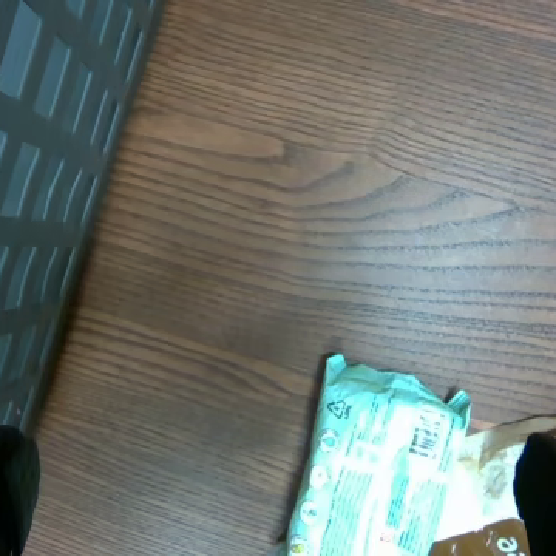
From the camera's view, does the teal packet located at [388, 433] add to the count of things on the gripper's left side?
no

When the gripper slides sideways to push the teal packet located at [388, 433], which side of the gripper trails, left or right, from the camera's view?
left

